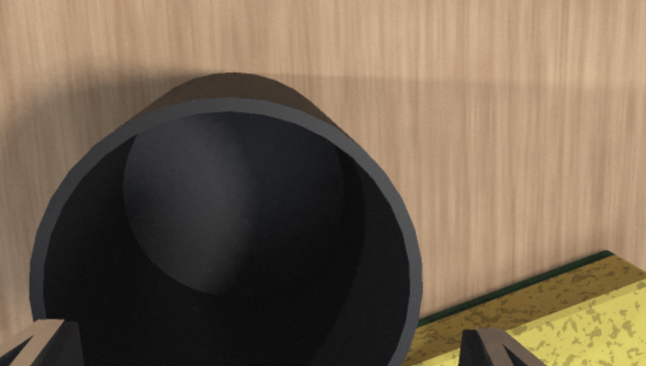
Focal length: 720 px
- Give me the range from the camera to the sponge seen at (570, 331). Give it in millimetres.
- 259 millimetres
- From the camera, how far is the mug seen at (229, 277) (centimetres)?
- 27.5 centimetres
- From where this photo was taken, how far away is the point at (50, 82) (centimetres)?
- 25.8 centimetres
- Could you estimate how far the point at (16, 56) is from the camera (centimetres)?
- 25.5 centimetres
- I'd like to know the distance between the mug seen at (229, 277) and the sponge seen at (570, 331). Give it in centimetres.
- 12.8 centimetres
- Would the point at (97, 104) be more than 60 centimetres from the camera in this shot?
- Nope
